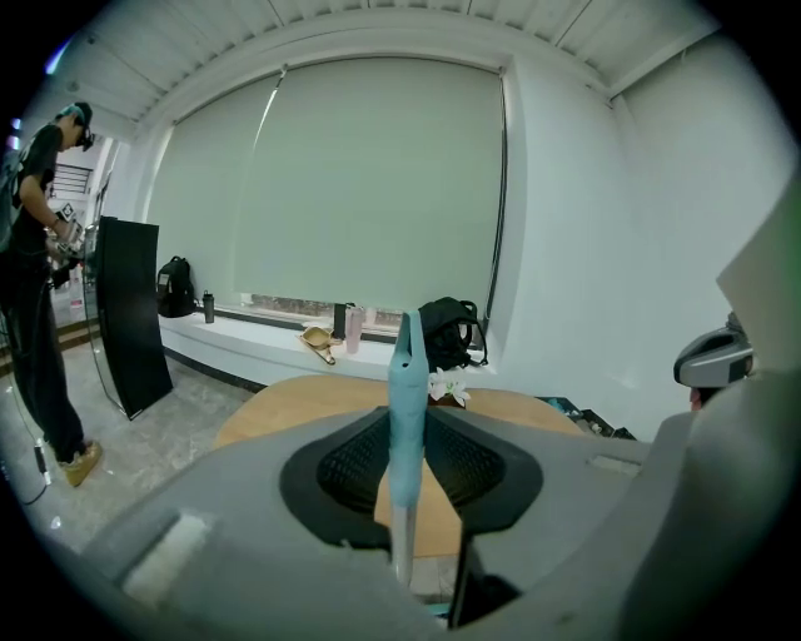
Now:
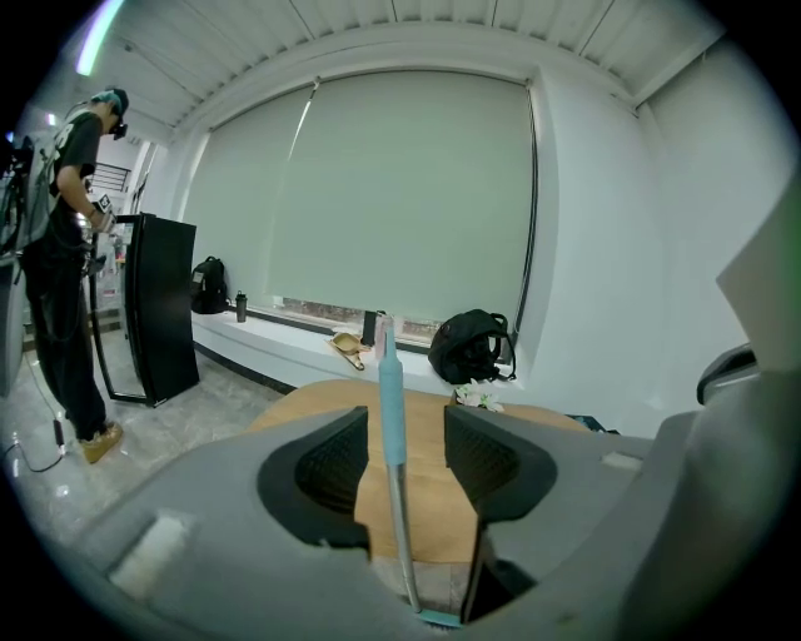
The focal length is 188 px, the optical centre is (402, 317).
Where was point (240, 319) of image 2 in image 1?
[209, 320]
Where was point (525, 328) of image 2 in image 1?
[495, 314]
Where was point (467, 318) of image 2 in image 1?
[437, 306]
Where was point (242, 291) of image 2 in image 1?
[208, 290]
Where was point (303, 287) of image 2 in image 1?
[272, 282]
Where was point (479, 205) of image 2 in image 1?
[448, 194]
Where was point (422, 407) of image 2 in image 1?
hidden
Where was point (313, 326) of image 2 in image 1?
[283, 322]
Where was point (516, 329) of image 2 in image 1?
[486, 316]
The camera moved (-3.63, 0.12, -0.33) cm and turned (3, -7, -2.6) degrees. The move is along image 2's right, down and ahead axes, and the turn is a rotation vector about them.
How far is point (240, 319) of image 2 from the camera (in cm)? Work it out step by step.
Same point in image 1: (209, 320)
Lens distortion: too large to triangulate
Depth by eye ≈ 118.0 cm
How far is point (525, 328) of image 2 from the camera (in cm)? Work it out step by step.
Same point in image 1: (495, 314)
Lens distortion: too large to triangulate
Depth by eye ≈ 96.9 cm
